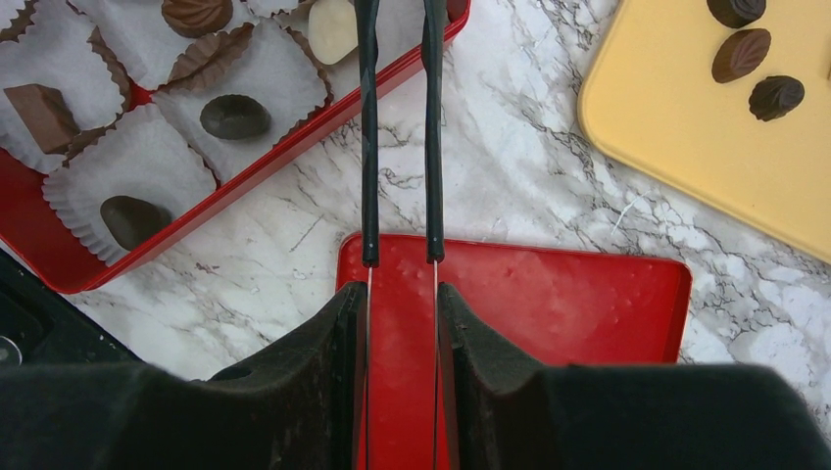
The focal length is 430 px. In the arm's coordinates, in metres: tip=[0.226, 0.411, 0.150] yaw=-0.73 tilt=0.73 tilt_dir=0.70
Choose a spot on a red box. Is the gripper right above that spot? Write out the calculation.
Red box: at (35, 235)
Going straight down, the gripper lands at: (386, 237)
Gap right in the image: about -0.179 m
Gap up in the image: about 0.013 m
Image right, in the arm's axes = (cos(yaw), sin(yaw)) = (cos(-0.73), sin(-0.73)) = (0.745, -0.667)
Image up, in the arm's axes = (-sin(yaw), cos(yaw)) = (0.667, 0.745)
Move = gap right * image right + gap up * image up = -0.179 * (0.745, -0.667) + 0.013 * (0.667, 0.745) = (-0.125, 0.129) m
Target = tip + move = (0.226, 0.411) + (-0.125, 0.129) = (0.101, 0.540) m
Length of the move = sqrt((-0.125)^2 + 0.129^2) = 0.180 m
Lined up (within 0.02 m)? 0.180 >= 0.02, so no
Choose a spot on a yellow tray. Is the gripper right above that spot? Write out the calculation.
Yellow tray: at (670, 121)
Going straight down, the gripper lands at: (386, 237)
Gap right in the image: about 0.190 m
Gap up in the image: about 0.074 m
Image right, in the arm's axes = (cos(yaw), sin(yaw)) = (cos(-0.73), sin(-0.73)) = (0.745, -0.667)
Image up, in the arm's axes = (-sin(yaw), cos(yaw)) = (0.667, 0.745)
Move = gap right * image right + gap up * image up = 0.190 * (0.745, -0.667) + 0.074 * (0.667, 0.745) = (0.191, -0.072) m
Target = tip + move = (0.226, 0.411) + (0.191, -0.072) = (0.417, 0.339) m
Length of the move = sqrt(0.191^2 + (-0.072)^2) = 0.204 m
Lined up (within 0.02 m)? 0.204 >= 0.02, so no
